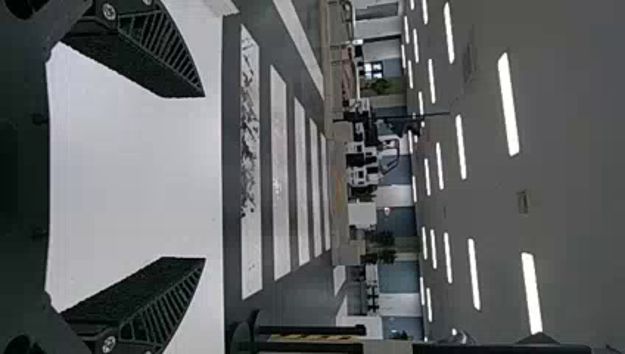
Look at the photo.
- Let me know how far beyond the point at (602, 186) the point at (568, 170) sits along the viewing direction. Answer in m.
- 0.41 meters
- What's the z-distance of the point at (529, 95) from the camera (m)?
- 3.40 meters
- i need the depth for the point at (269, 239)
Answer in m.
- 3.05 meters
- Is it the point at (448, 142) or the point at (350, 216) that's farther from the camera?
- the point at (350, 216)
